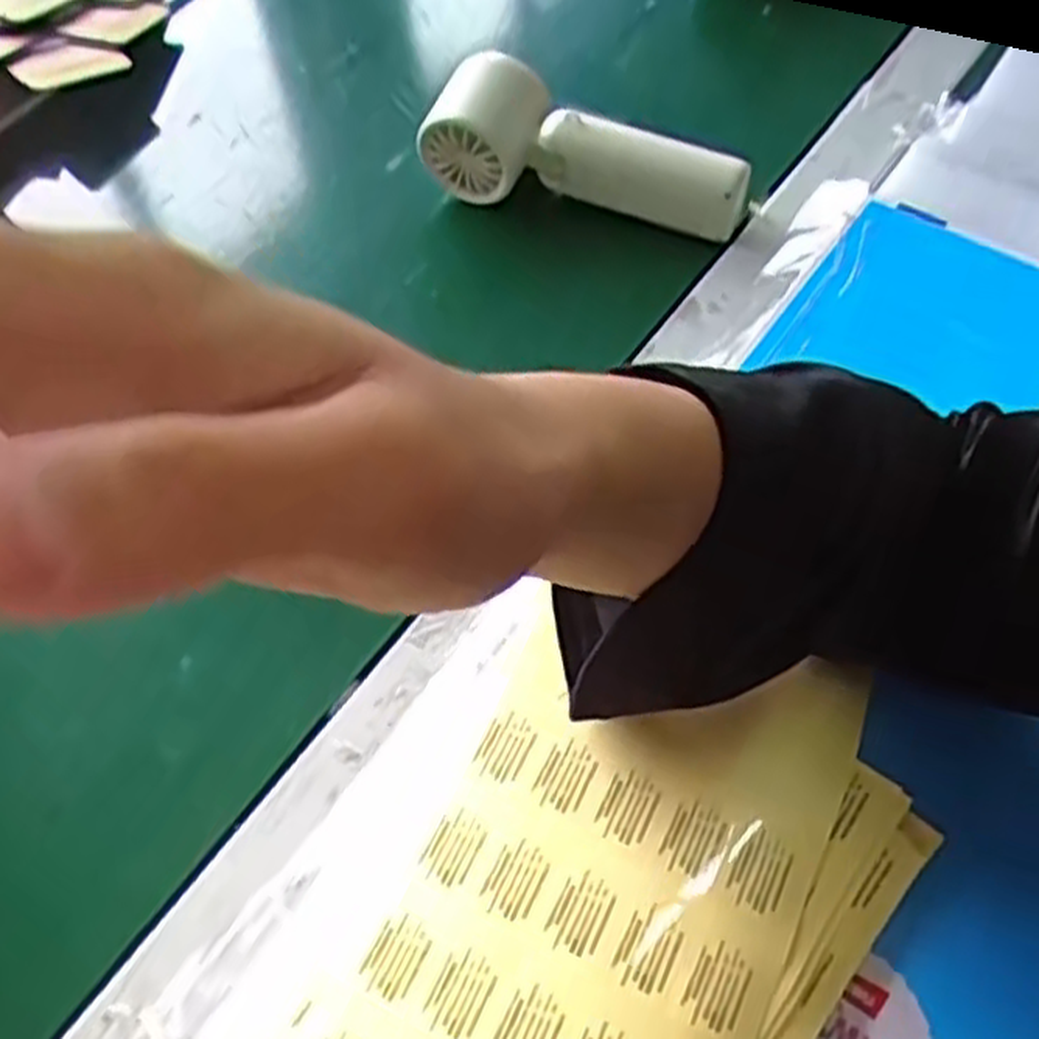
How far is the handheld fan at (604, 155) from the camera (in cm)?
47.6
